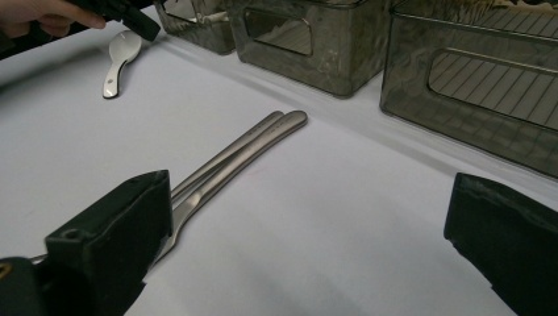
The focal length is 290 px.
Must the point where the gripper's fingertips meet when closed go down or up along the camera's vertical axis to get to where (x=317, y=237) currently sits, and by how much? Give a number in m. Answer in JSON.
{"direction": "down", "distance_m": 0.038}

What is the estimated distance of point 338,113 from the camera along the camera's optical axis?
0.23 metres

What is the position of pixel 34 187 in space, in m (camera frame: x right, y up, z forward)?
(-0.195, -0.024, 0.227)

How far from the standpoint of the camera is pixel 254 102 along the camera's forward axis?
26.2cm

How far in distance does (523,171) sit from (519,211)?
0.14 m

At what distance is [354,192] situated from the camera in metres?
0.18

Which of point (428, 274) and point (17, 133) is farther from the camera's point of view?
point (17, 133)

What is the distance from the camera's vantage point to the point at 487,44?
0.15m

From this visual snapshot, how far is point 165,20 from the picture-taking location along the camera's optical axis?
1.296 feet

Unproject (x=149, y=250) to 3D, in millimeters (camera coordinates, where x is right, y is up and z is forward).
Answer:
(-35, -25, 77)

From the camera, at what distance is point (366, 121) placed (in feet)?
0.73

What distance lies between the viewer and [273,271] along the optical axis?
0.15 metres

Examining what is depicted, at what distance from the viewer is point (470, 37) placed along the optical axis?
156 mm

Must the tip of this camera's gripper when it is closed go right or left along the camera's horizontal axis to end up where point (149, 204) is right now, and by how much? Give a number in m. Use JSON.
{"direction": "left", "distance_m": 0.043}

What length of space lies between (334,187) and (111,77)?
29.7cm

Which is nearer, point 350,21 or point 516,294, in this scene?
point 516,294

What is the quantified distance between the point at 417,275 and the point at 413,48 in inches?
5.35

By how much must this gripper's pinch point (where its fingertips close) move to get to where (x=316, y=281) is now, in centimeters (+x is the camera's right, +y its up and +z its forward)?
(1.0, -5.6, 3.1)

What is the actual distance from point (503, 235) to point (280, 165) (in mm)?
144

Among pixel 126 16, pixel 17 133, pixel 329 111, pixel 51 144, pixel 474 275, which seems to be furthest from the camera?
pixel 126 16

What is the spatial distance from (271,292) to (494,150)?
0.528 feet

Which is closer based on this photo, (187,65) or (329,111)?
(329,111)

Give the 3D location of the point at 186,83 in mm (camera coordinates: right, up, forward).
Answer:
(-99, 80, 307)

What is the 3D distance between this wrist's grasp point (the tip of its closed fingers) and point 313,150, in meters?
0.10

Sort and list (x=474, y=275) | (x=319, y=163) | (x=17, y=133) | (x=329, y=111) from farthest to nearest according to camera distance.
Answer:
(x=17, y=133), (x=329, y=111), (x=319, y=163), (x=474, y=275)

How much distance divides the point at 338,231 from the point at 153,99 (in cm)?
23.4

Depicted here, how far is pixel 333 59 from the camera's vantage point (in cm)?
22.7
